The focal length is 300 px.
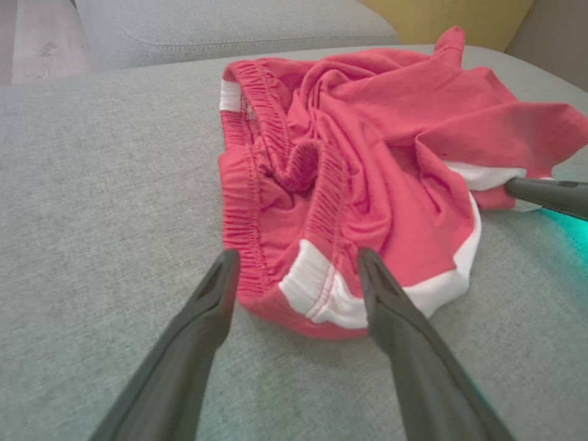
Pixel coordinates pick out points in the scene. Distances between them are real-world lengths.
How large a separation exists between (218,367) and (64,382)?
0.172 feet

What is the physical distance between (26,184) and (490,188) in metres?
0.25

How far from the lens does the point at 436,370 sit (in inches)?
2.40

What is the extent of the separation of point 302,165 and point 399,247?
0.06 m

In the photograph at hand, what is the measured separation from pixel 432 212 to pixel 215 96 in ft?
0.60

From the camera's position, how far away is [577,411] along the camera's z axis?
0.12m

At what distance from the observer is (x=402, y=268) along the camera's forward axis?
0.385 ft

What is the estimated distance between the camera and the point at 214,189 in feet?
0.54

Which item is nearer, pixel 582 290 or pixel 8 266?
pixel 8 266

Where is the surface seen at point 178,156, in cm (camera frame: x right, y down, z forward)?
(-6.8, -3.8, 18.0)

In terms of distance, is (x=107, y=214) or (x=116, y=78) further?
(x=116, y=78)

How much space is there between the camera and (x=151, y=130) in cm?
19.5

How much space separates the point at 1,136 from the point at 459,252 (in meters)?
0.27

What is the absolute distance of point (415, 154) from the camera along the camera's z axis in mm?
177

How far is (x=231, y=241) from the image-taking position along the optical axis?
0.440 feet

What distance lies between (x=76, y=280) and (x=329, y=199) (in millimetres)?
110

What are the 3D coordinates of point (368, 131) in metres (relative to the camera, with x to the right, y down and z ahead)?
(0.038, -0.045, 0.155)

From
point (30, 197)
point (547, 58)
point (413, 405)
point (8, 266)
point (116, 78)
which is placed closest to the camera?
point (413, 405)

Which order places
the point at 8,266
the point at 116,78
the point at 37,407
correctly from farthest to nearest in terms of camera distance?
the point at 116,78 > the point at 8,266 > the point at 37,407

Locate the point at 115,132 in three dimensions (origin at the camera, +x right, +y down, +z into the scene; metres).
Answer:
(-0.113, -0.056, 0.190)

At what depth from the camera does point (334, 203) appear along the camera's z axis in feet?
0.41

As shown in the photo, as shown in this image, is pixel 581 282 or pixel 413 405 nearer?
pixel 413 405

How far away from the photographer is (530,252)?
172 mm
